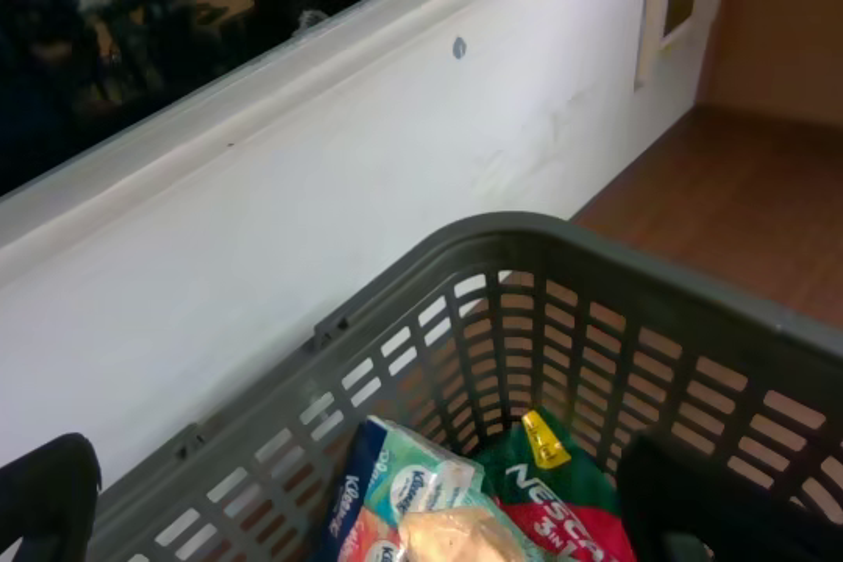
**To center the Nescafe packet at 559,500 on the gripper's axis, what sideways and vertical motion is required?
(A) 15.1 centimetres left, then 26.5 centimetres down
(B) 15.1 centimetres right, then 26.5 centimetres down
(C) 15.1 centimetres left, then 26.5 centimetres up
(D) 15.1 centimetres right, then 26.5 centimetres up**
B

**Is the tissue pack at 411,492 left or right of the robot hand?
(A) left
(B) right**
B

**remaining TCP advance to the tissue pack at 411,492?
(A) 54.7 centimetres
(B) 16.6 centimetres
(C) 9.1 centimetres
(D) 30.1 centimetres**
B

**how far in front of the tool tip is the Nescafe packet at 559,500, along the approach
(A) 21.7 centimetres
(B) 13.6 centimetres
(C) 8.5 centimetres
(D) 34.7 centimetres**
A

